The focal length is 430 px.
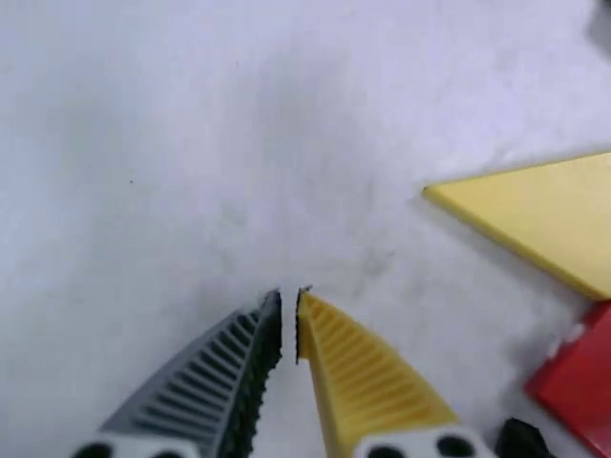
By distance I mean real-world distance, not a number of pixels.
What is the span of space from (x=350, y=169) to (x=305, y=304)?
4.9 centimetres

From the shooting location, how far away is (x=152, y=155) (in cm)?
14.8

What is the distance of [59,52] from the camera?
0.510 feet

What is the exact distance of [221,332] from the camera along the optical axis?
0.11 m

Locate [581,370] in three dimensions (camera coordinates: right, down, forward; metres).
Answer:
(0.087, 0.045, 0.132)

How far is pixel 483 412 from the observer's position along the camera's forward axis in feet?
0.44

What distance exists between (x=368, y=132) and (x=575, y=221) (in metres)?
0.07

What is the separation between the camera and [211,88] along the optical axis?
15.1 cm

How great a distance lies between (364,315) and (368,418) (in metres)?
0.06

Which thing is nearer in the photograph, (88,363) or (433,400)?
(433,400)

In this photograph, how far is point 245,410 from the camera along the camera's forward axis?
0.09 meters

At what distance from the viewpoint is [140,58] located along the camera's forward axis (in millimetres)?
154

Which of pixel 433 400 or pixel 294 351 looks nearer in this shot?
pixel 433 400

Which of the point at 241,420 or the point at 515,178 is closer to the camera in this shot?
the point at 241,420

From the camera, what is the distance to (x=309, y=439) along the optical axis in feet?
0.44

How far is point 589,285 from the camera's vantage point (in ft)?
0.43

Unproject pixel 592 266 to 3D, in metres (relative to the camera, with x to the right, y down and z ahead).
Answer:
(0.090, 0.013, 0.132)

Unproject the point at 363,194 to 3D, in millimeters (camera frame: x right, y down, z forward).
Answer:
(22, -10, 144)

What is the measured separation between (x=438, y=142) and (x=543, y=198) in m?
0.04

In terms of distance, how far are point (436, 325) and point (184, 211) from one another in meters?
0.09

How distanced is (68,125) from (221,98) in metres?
0.05
